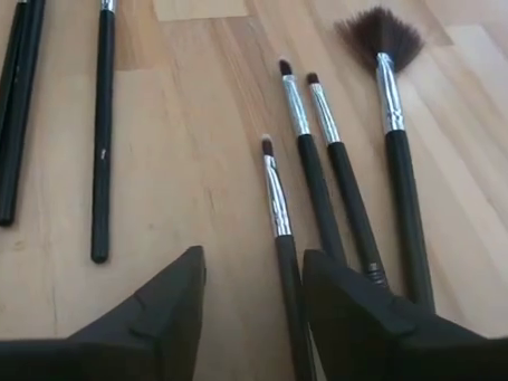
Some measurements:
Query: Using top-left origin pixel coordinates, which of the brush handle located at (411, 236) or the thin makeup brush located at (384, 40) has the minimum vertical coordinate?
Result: The thin makeup brush.
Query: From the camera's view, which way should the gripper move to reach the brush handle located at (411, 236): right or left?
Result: Right.
